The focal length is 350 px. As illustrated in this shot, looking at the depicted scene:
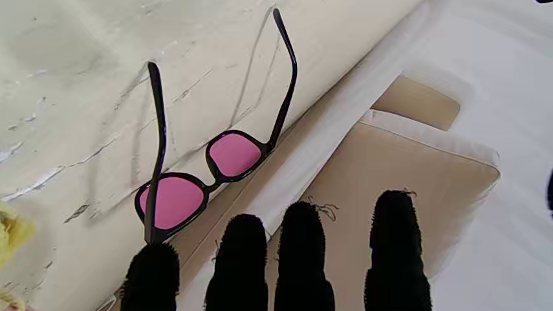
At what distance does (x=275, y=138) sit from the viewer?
1.574 feet

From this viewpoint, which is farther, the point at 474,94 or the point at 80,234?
the point at 474,94

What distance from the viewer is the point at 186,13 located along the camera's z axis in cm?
18.2

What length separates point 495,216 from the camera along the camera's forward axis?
460 mm

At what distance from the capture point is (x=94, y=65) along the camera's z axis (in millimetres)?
163

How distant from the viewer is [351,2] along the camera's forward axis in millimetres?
348

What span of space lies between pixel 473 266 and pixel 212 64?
0.417 m

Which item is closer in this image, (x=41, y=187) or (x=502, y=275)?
(x=41, y=187)

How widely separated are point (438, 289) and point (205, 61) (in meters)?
0.404

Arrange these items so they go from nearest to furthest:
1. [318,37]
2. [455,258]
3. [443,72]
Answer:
[318,37], [455,258], [443,72]

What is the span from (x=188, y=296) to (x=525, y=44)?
0.687m

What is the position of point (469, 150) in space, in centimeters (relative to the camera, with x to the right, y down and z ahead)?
(28.4, -0.8, 49.4)

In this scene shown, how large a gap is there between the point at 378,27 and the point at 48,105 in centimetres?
46.7

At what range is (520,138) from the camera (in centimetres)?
50.4

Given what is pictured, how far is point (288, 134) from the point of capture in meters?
0.532

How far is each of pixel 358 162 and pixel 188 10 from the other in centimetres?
38.4

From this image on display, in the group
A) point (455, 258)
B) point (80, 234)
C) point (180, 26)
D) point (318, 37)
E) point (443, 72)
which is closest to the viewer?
point (180, 26)

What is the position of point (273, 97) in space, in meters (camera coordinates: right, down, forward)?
(-0.002, -0.061, 0.369)

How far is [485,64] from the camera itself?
581 mm

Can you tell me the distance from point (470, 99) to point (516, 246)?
23.9 cm

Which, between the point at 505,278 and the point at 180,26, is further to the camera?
the point at 505,278

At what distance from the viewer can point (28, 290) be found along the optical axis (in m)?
0.265

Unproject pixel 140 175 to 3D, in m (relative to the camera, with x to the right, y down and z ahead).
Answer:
(-0.098, 0.014, 0.268)
